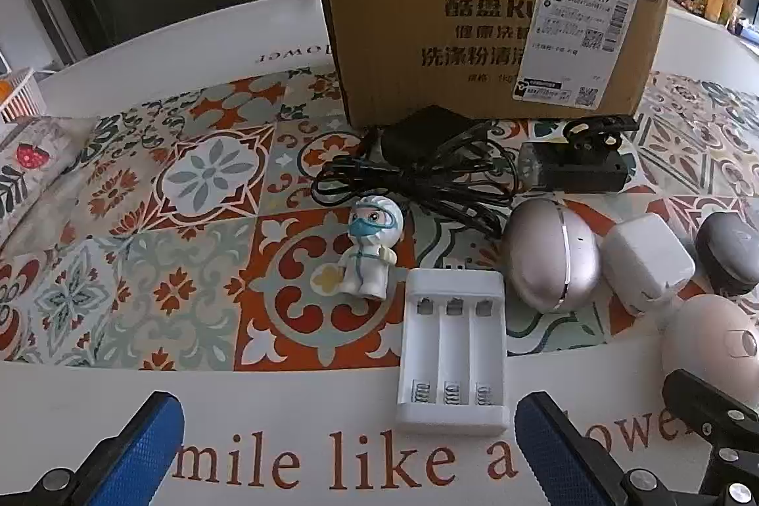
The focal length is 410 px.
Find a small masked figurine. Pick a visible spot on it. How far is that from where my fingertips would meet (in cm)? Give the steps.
Where the fingertips would meet: pixel (348, 386), depth ≈ 13.1 cm
Small masked figurine: pixel (377, 221), depth ≈ 18.9 cm
Forward = object depth − fingertip depth = 18.9 − 13.1 = 5.8 cm
Right of the fingertips ≈ 1.4 cm
Down from the fingertips ≈ -6.3 cm
Total distance = √(forward² + right² + down²) = √(5.8² + 1.4² + (-6.3)²) = 8.7 cm
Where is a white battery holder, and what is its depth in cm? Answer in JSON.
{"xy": [453, 340], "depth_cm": 17.9}
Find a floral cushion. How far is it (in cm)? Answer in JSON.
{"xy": [8, 177], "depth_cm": 27.1}
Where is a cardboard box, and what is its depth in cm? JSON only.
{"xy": [439, 10], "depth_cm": 19.4}
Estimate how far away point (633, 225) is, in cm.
17.0
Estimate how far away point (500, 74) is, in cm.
22.8
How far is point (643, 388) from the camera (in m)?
0.155
